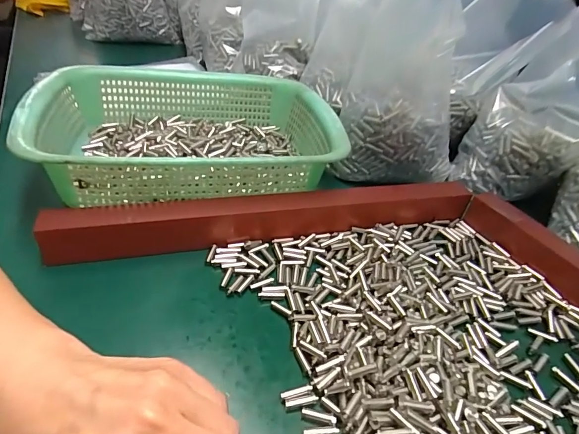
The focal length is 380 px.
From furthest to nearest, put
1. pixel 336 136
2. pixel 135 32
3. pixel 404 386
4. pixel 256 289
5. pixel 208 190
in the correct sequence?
pixel 135 32 → pixel 336 136 → pixel 208 190 → pixel 256 289 → pixel 404 386

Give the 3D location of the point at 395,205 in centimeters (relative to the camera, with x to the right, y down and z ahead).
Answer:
(10.5, -1.1, 37.6)

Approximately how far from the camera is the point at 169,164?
305 mm

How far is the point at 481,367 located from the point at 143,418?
22.5 cm

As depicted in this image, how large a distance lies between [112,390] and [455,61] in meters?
0.52

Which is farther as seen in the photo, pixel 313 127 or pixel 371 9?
pixel 313 127

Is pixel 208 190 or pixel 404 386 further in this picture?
pixel 208 190

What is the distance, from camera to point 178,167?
31.8 centimetres

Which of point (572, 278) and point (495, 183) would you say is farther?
point (495, 183)

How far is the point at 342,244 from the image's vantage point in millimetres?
352

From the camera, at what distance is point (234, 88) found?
1.596 feet

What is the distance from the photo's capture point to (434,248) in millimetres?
366

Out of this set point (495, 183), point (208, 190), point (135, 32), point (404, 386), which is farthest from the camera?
point (135, 32)

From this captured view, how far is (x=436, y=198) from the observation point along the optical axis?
38.5 centimetres

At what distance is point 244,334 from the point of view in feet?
0.92

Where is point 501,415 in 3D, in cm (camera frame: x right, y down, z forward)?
(13.3, 12.5, 23.7)

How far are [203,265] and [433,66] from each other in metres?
0.32

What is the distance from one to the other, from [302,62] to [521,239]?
0.37 m

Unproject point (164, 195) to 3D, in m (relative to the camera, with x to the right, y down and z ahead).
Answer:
(-0.113, -0.019, 0.341)

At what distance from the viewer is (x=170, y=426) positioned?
0.15 m

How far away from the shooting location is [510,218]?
0.36m

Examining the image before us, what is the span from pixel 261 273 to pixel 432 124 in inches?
9.48
